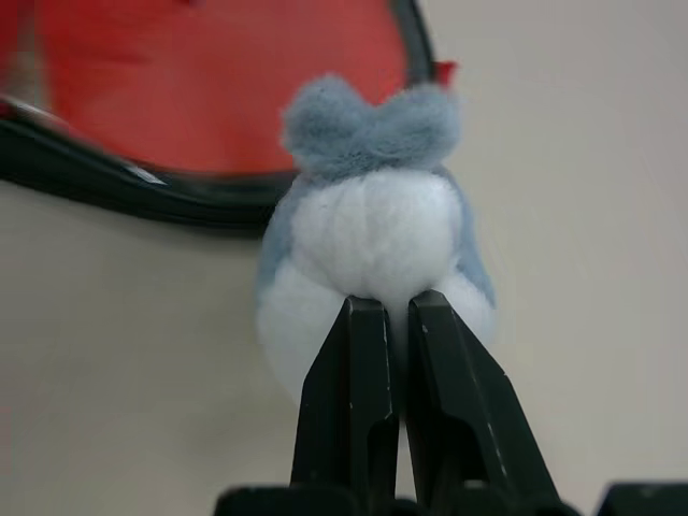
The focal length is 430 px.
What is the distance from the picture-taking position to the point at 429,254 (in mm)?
86

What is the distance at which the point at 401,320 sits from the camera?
8.6cm

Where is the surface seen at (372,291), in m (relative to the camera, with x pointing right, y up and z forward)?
(0.007, -0.007, 0.087)

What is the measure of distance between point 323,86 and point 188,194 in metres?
0.077

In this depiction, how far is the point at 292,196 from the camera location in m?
0.104

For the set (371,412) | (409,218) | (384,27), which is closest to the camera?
(371,412)

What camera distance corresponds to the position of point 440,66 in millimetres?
220

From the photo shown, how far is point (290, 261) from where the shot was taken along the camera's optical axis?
0.330 ft

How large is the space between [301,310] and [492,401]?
0.159 feet

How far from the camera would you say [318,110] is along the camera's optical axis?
0.297ft

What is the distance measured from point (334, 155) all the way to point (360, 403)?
0.179 ft

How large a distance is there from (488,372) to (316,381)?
2.8 centimetres

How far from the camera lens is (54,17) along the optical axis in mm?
143

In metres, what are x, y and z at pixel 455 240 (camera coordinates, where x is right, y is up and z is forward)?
(0.025, 0.004, 0.093)

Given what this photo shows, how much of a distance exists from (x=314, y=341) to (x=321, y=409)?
35 mm

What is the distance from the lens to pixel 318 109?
0.090m

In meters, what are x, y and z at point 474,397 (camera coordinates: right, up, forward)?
(0.020, -0.020, 0.062)

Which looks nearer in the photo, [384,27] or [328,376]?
[328,376]

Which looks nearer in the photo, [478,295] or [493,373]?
[493,373]

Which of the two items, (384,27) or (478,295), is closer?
(478,295)

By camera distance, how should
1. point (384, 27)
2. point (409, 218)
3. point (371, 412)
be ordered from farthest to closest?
point (384, 27), point (409, 218), point (371, 412)

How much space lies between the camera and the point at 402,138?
0.092 meters
